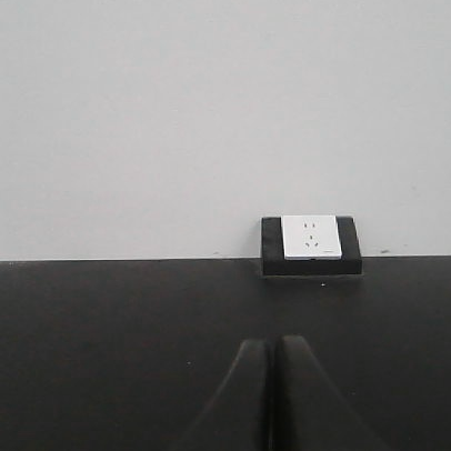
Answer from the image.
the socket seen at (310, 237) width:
9 cm
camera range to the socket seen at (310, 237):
83 cm
